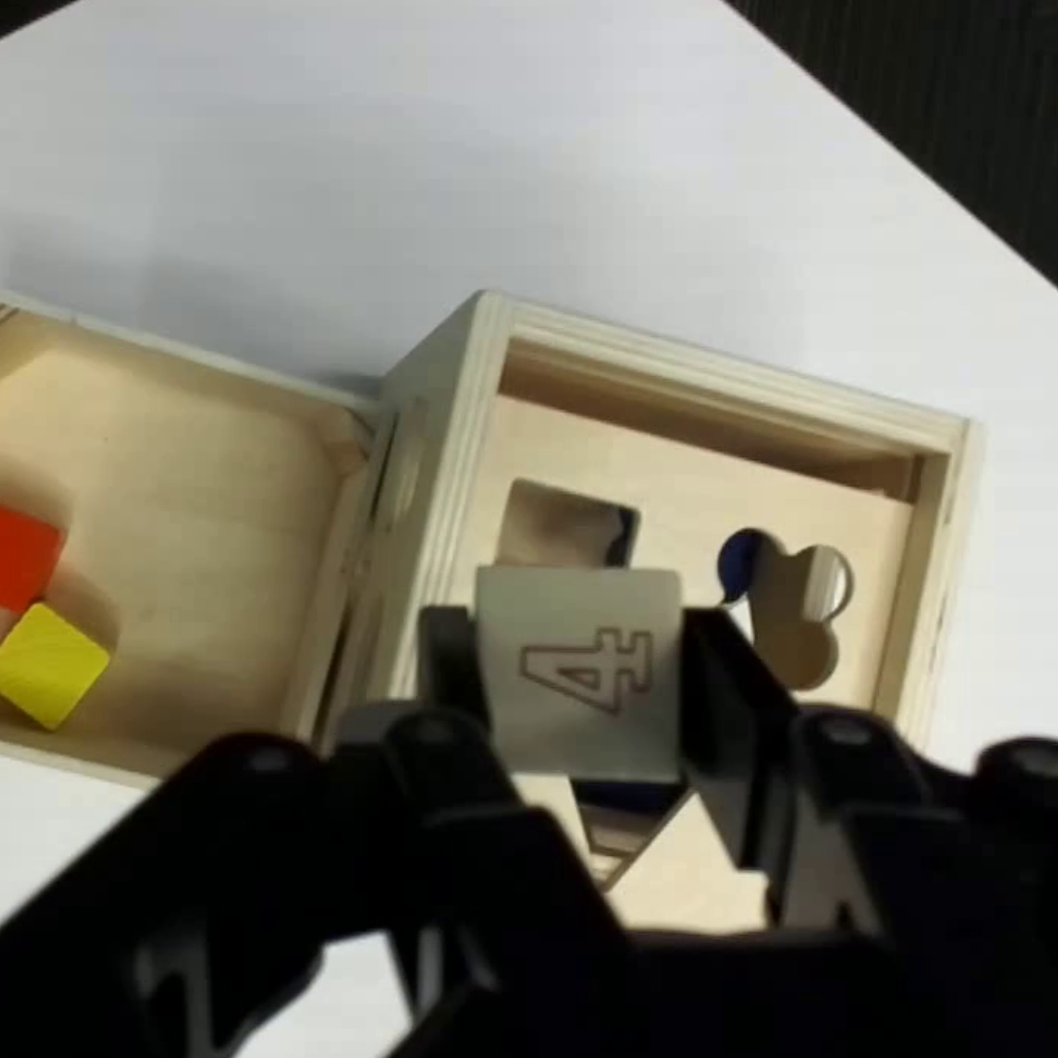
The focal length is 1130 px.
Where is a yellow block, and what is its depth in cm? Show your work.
Location: (45, 666)
Endpoints: (14, 706), (74, 626)
Span in the image = √((74 - 14)² + (706 - 626)²) = 100 px
Physical span ≈ 3.2 cm
Distance = focal length × physical span / span in the image = 1130 × 3.2 / 100 = 36.2 cm
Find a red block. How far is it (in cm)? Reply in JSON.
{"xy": [0, 550], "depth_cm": 35.9}
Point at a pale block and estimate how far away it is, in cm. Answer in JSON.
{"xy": [578, 746], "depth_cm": 16.2}
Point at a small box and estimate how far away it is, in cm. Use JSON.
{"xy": [200, 501], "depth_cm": 40.0}
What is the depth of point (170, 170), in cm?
40.3
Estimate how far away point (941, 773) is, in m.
0.128
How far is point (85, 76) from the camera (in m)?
0.397
